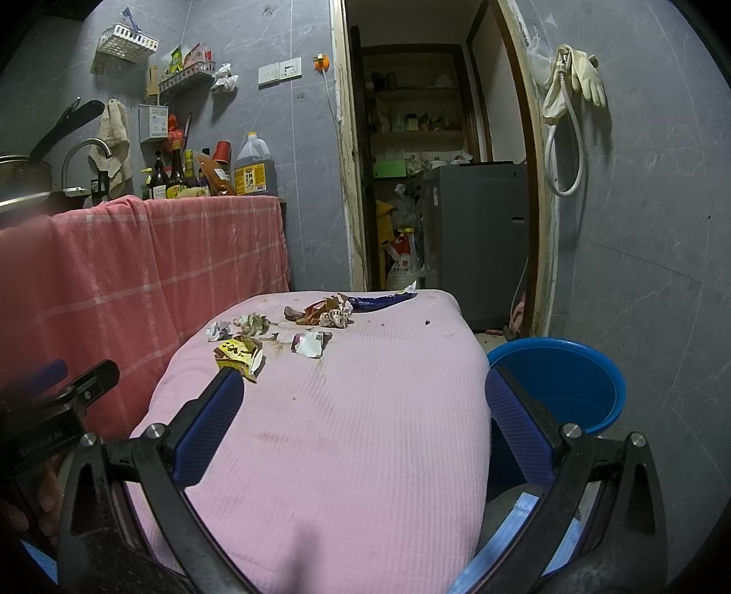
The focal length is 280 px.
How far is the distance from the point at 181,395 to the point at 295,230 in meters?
0.74

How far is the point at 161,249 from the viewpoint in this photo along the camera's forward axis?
37.0 cm

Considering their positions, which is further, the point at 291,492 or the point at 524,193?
the point at 524,193

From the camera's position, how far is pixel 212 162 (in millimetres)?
772

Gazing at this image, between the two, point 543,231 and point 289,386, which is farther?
point 543,231

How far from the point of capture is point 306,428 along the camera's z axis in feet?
0.72

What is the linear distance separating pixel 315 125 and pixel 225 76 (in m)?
0.46

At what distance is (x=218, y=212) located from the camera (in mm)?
524

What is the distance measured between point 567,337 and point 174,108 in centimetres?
188.4

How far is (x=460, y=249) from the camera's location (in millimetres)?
1228

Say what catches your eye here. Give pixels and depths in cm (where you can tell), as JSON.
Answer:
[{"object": "white wrapper", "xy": [311, 343], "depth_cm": 33.8}, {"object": "brown wrapper", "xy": [322, 311]}, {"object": "blue bucket", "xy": [564, 382], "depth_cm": 41.9}, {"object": "yellow wrapper", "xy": [240, 354], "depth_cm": 32.4}, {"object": "hose", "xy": [580, 147], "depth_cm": 60.0}, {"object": "red checked cloth", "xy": [151, 256], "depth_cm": 33.9}]

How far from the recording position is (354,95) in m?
0.84

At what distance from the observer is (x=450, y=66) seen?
1640mm

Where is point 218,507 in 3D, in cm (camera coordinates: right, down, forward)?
(-10.4, 16.0, 14.0)

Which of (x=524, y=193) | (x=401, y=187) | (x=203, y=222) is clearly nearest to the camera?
(x=203, y=222)

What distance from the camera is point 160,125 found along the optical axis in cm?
72.3

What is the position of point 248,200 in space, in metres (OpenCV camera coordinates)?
(-0.283, -0.226, 0.644)

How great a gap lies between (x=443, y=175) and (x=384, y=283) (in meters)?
0.91
